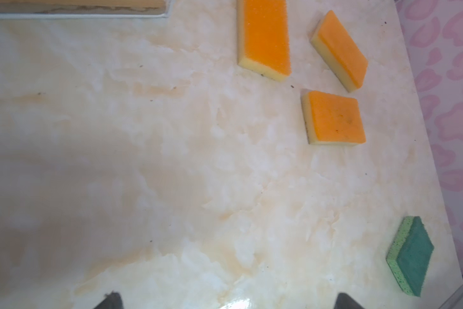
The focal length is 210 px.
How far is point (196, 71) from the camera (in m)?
0.235
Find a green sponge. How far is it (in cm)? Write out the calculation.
Position in the image: (411, 249)
Endpoints: (400, 287), (420, 217)
Apparent size = √((420 − 400)² + (287 − 217)²) = 73 px
Actual size ≈ 12.6 cm
Distance from the camera = focal length × actual size / apparent size = 210 × 12.6 / 73 = 36.2 cm
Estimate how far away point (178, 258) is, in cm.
19.2
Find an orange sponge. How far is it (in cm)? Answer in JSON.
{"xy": [260, 6], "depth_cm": 27.4}
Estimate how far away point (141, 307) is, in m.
0.171
